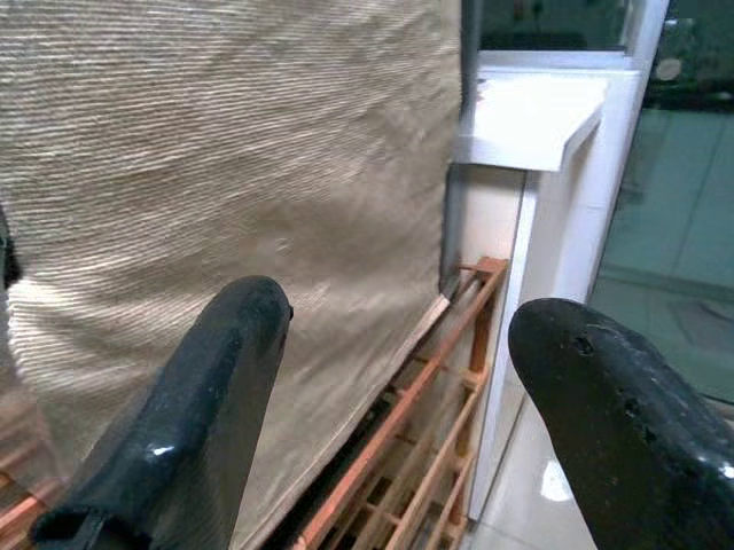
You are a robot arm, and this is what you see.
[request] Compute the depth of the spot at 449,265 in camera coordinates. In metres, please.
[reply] Roughly 0.446 m.
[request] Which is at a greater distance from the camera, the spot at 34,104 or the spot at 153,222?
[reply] The spot at 153,222.
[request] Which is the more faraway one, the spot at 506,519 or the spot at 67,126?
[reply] The spot at 506,519.
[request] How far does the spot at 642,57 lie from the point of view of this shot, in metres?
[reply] Roughly 0.845 m.
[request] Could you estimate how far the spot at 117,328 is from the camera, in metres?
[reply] Roughly 0.151 m.
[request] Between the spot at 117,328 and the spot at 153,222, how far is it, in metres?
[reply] Roughly 0.037 m.
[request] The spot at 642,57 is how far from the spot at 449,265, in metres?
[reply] Roughly 0.716 m.
